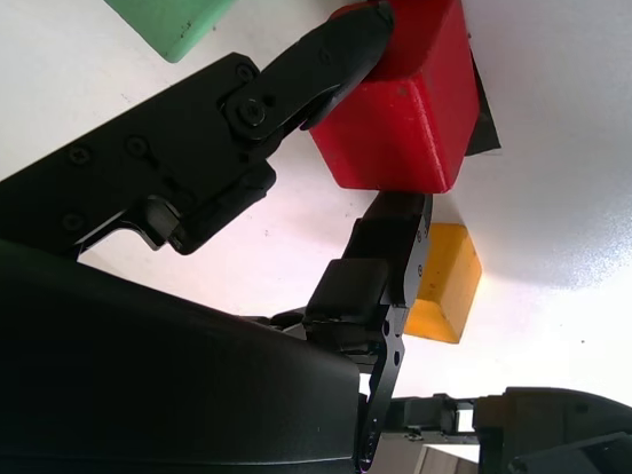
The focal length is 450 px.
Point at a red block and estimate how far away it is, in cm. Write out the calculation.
Location: (397, 136)
Edge pixels: (364, 188), (463, 14)
Size in pixels = sqrt((463 - 364)^2 + (188 - 14)^2) = 200 px
True size: about 6.2 cm
Depth = focal length * true size / size in pixels = 450 * 6.2 / 200 = 13.9 cm
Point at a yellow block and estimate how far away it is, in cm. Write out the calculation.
Location: (451, 276)
Edge pixels: (433, 339), (462, 226)
Size in pixels = sqrt((462 - 433)^2 + (339 - 226)^2) = 117 px
True size: about 6.6 cm
Depth = focal length * true size / size in pixels = 450 * 6.6 / 117 = 25.4 cm
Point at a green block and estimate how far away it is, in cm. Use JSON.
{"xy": [171, 8], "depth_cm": 14.1}
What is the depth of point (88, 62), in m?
0.250
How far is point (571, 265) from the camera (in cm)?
23.5
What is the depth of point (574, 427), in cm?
22.4
